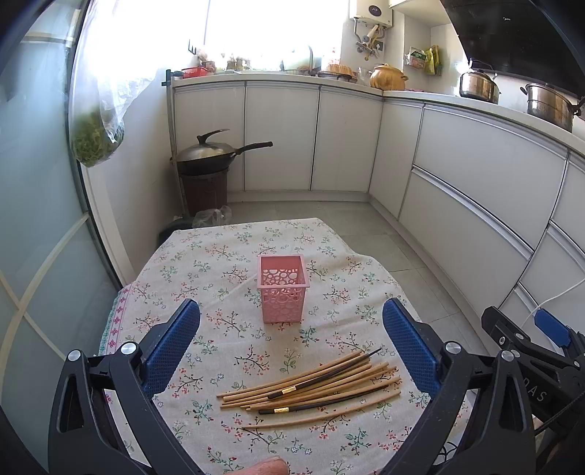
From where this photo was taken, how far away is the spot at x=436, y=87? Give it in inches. approx. 45.3 inches
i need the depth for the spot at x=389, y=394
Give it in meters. approx. 0.266 meters
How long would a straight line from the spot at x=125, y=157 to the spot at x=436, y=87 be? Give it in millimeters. approx. 1974 millimeters
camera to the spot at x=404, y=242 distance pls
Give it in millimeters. approx. 1127 millimeters
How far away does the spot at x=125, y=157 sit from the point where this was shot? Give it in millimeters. approx. 590 millimeters
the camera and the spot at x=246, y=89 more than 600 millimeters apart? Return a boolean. true
